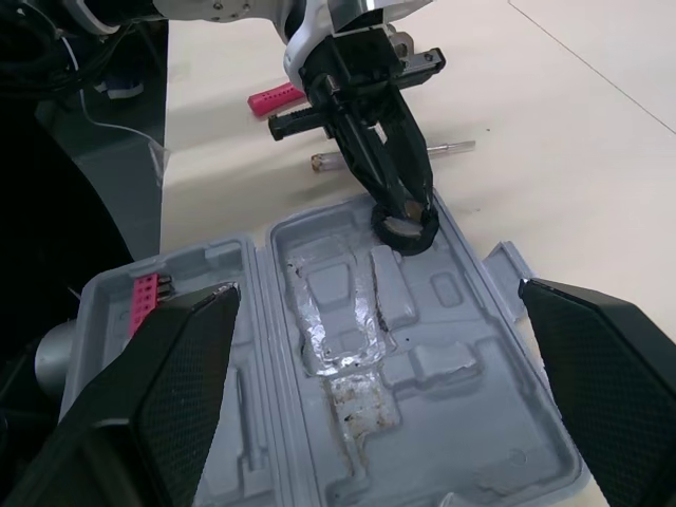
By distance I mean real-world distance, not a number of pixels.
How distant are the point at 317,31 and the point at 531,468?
238 mm

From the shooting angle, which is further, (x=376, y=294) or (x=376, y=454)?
(x=376, y=294)

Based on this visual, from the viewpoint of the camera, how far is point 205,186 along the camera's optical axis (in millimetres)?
351

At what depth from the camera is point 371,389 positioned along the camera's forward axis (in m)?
0.215

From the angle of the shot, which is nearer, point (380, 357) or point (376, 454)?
point (376, 454)

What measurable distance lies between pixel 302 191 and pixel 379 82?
0.387 feet

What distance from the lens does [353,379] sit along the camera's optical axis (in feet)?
0.723

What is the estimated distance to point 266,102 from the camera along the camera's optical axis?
15.58 inches

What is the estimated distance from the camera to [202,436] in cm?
7.6

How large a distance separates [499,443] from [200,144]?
34.6cm

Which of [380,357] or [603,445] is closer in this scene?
[603,445]

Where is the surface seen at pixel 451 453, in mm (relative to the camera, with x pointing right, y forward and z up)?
(53, 190, -91)

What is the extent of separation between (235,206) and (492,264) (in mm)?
198

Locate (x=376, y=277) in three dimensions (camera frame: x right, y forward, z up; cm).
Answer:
(2.4, 25.1, -1.3)

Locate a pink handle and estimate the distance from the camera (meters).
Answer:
(277, 97), 0.397 meters

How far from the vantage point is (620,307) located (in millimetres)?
71

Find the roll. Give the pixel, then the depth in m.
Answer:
[405, 227], 0.255 m

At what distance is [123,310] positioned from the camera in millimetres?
281

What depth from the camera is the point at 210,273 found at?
28.1 cm
